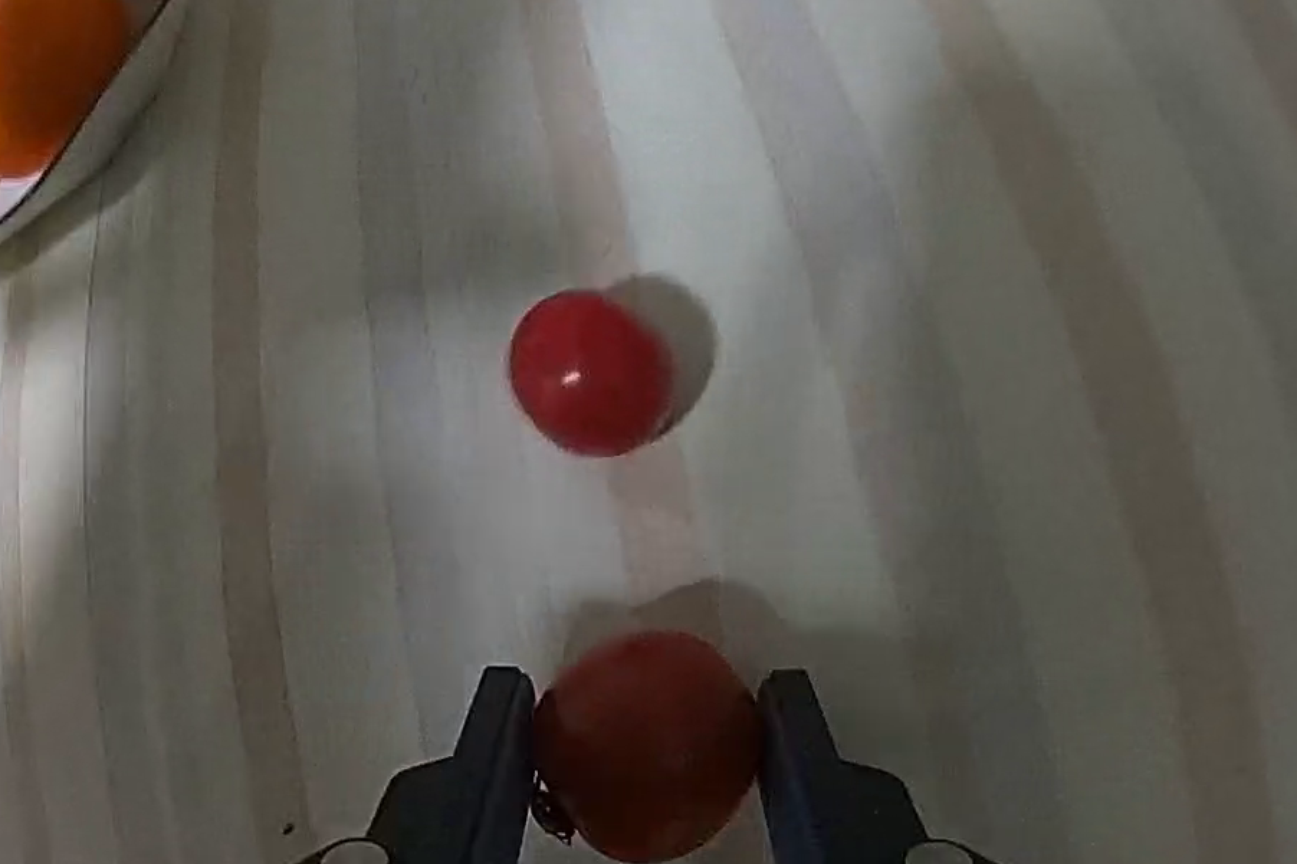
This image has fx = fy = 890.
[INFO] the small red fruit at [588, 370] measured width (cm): 2.7
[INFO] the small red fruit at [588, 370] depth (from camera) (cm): 13.0
